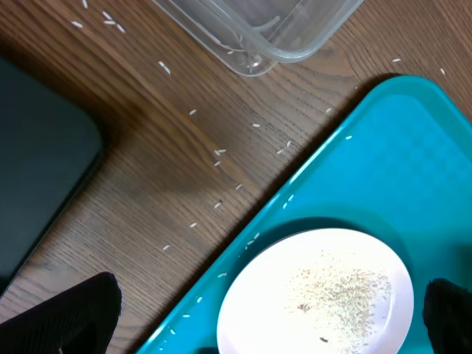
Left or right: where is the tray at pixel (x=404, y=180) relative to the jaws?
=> right
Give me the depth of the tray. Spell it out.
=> thirty centimetres
